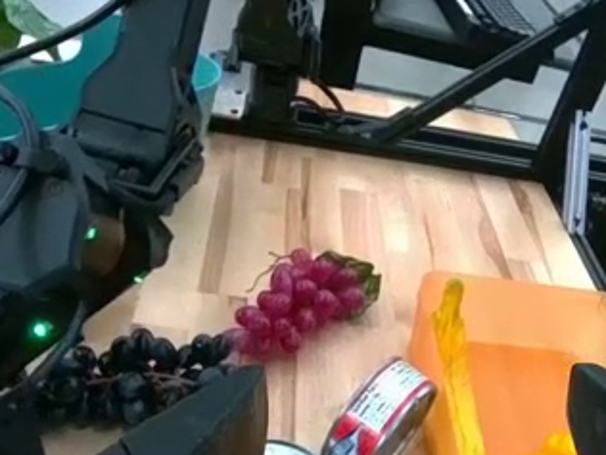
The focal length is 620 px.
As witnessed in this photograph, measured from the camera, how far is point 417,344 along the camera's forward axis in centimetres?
49.8

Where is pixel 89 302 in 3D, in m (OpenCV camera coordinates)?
(-0.123, 0.044, 0.370)

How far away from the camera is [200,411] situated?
0.276 ft

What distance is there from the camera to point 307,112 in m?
0.78

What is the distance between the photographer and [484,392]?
1.620 ft

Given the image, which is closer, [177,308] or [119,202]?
[119,202]

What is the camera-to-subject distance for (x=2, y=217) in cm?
30.0

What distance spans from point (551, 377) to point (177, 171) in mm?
361

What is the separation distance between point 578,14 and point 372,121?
26.6cm

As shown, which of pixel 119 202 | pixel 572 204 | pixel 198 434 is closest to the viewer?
pixel 198 434

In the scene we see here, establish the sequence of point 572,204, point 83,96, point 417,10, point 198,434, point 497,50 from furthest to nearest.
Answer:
point 417,10
point 497,50
point 572,204
point 83,96
point 198,434

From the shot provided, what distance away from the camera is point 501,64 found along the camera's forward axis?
71.4 centimetres

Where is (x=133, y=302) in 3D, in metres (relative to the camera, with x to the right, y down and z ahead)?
(-0.137, 0.062, 0.520)

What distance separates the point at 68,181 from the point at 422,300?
0.970 ft

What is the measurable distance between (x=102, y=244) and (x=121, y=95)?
102 millimetres

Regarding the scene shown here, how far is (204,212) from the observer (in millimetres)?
633

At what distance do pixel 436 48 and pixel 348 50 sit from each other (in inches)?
5.71

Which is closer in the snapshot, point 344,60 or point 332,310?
point 332,310

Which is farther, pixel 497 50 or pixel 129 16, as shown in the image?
pixel 497 50

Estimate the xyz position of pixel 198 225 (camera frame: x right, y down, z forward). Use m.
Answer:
(-0.099, -0.001, 0.615)

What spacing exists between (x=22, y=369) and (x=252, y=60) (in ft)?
1.47

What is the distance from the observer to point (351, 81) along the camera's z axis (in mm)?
1076

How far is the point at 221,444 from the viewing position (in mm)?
80
